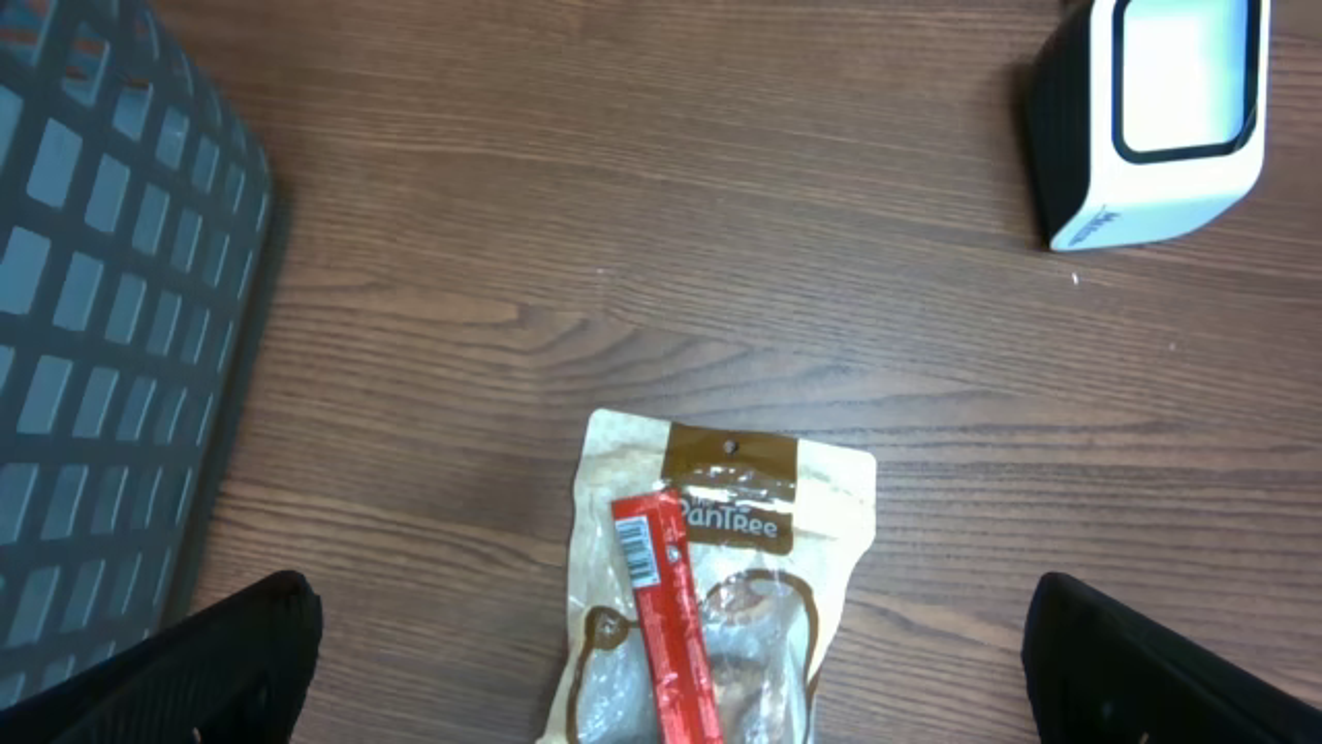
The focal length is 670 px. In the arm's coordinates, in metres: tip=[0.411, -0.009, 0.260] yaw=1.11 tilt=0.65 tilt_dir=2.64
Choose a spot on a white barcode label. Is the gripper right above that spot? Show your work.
White barcode label: pixel (631, 528)
Spot straight below the gripper: (645, 539)
Offset right in the image: about -0.007 m
Offset up in the image: about 0.005 m
Image right, in the arm's axes = (cos(yaw), sin(yaw)) = (cos(1.11), sin(1.11)) = (0.445, 0.896)
Image up, in the arm's axes = (-sin(yaw), cos(yaw)) = (-0.896, 0.445)
Move = offset right * image right + offset up * image up = -0.007 * (0.445, 0.896) + 0.005 * (-0.896, 0.445) = (-0.008, -0.004) m
New position = tip + move = (0.411, -0.009) + (-0.008, -0.004) = (0.403, -0.013) m
Distance to move = sqrt((-0.008)^2 + (-0.004)^2) = 0.009 m
Lined up (within 0.02 m)? 0.009 < 0.02, so yes
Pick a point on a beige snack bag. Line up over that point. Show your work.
Beige snack bag: pixel (777, 492)
Spot straight below the gripper: (645, 539)
Offset right in the image: about 0.068 m
Offset up in the image: about 0.023 m
Image right, in the arm's axes = (cos(yaw), sin(yaw)) = (cos(1.11), sin(1.11)) = (0.445, 0.896)
Image up, in the arm's axes = (-sin(yaw), cos(yaw)) = (-0.896, 0.445)
Move = offset right * image right + offset up * image up = 0.068 * (0.445, 0.896) + 0.023 * (-0.896, 0.445) = (0.010, 0.071) m
New position = tip + move = (0.411, -0.009) + (0.010, 0.071) = (0.421, 0.062) m
Distance to move = sqrt(0.010^2 + 0.071^2) = 0.072 m
Lined up to begin with (within 0.02 m)? 0.072 >= 0.02, so no
